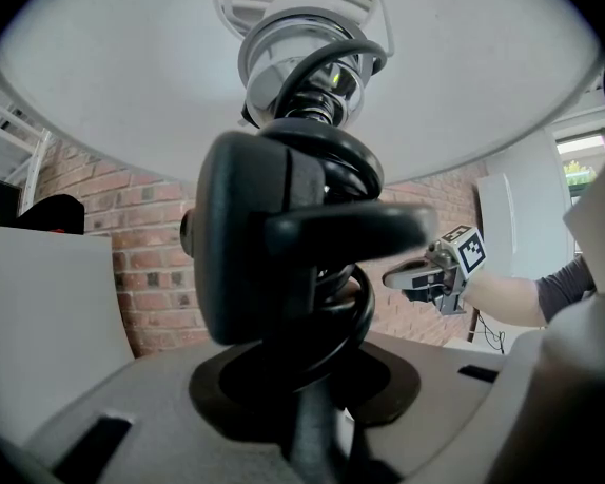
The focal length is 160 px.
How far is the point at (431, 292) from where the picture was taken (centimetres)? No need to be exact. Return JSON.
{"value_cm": 25}
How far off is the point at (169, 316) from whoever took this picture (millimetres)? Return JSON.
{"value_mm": 337}
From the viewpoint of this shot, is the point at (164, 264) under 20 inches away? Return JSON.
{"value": true}
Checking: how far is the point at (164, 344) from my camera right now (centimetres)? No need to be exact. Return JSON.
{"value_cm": 32}
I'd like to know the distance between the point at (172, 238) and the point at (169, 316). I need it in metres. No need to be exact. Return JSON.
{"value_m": 0.22}
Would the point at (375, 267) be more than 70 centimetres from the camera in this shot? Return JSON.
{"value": false}
